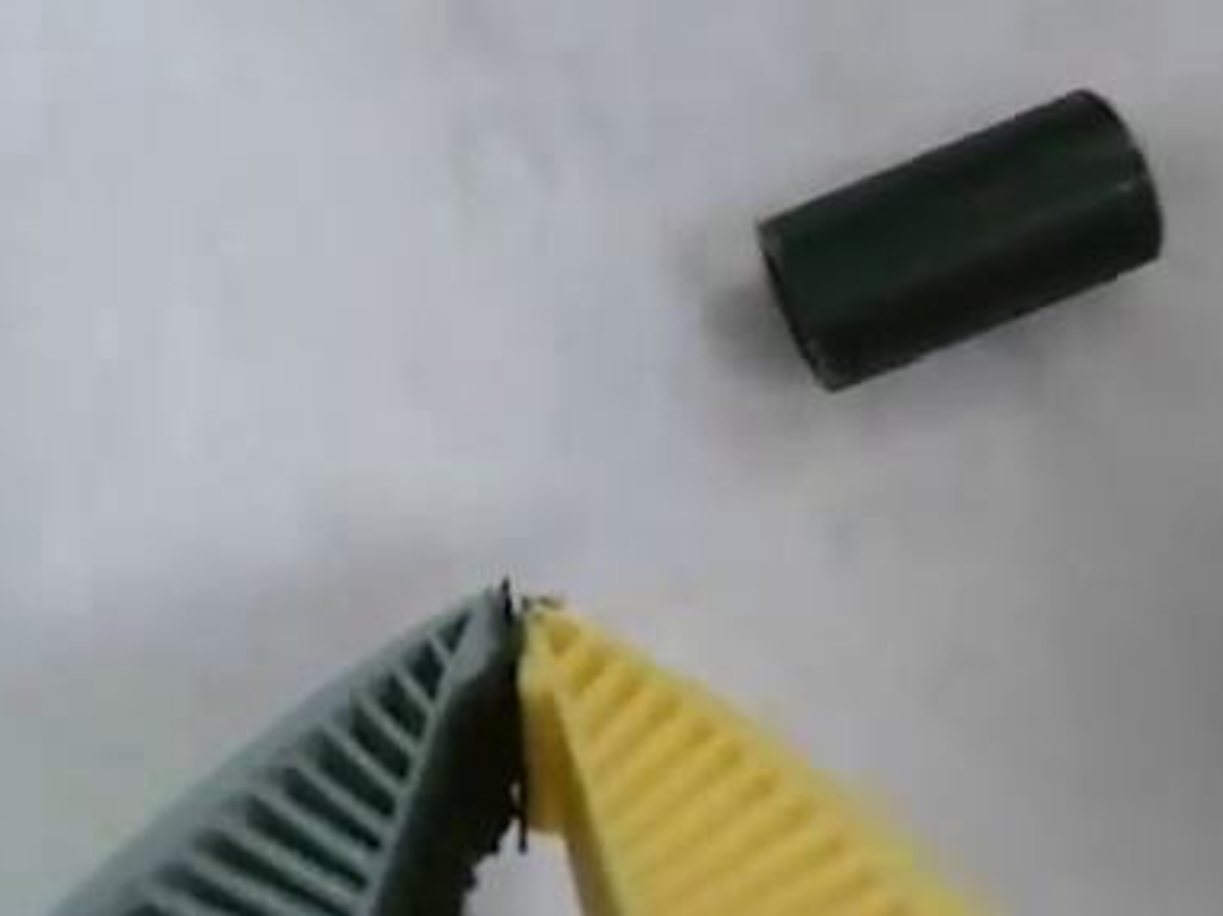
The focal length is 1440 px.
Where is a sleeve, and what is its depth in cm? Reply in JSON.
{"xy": [958, 232], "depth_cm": 13.3}
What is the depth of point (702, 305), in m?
0.148
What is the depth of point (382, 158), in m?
0.155
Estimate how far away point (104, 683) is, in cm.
14.6
